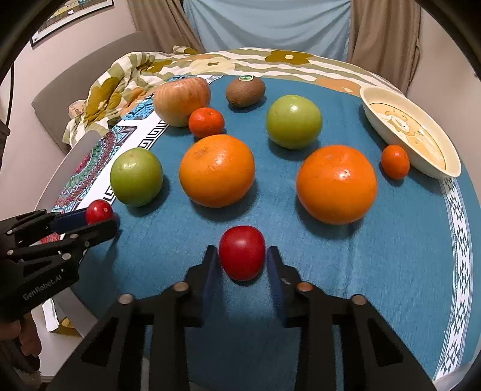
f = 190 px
Give your best guess for how wide the mandarin at 218,168 is. (in metres) It's about 0.056 meters across.
Grasp planning: width of the red tomato at 243,244? (in metres) 0.028 meters, roughly.
What distance is the mandarin at 218,168 from the camera at? (in metres) The camera is 0.118 meters from the mandarin at 218,168.
how far away is the red tomato at 243,244 from the camera in this shot
(in metres) Estimated at 0.108 meters.
